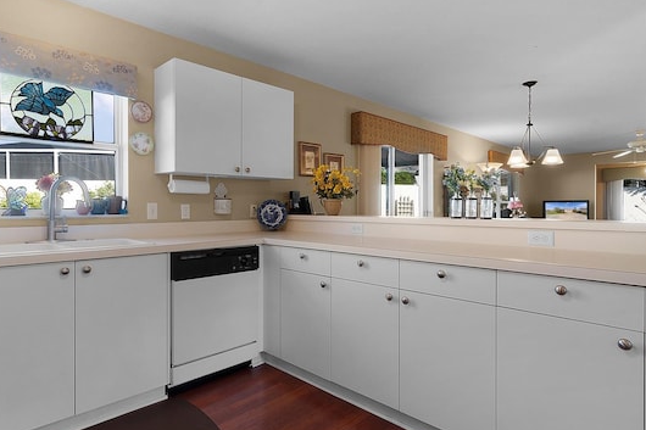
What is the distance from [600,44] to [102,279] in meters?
3.77

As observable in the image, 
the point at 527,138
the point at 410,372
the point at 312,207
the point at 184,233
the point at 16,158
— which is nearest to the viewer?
the point at 410,372

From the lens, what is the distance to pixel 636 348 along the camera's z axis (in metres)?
1.30

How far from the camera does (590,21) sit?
269 cm

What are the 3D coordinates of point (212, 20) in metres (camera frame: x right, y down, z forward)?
(-0.73, -1.29, 2.61)

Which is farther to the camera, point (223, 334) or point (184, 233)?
point (184, 233)

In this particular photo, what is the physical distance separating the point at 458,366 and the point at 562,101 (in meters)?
4.31

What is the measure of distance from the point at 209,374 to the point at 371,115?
10.4ft

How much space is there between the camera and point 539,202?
33.0ft

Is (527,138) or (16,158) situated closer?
(16,158)

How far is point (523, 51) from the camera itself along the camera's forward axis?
10.6 feet

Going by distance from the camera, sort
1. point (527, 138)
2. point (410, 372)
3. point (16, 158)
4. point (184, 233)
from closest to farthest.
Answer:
point (410, 372) → point (16, 158) → point (184, 233) → point (527, 138)

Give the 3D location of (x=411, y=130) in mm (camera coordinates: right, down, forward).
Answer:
(1139, -1087, 5169)

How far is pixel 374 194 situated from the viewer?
4623 millimetres

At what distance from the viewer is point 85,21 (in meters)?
2.42

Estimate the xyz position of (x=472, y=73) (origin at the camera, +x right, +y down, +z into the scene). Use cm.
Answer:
(139, -132, 375)

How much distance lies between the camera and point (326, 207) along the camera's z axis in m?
3.24

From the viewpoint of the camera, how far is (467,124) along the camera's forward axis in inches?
241

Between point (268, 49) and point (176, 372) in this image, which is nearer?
point (176, 372)

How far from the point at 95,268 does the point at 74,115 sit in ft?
3.75

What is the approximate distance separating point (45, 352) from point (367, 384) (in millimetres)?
1542

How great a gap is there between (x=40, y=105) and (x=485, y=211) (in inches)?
107

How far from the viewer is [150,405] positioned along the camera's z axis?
7.07 feet
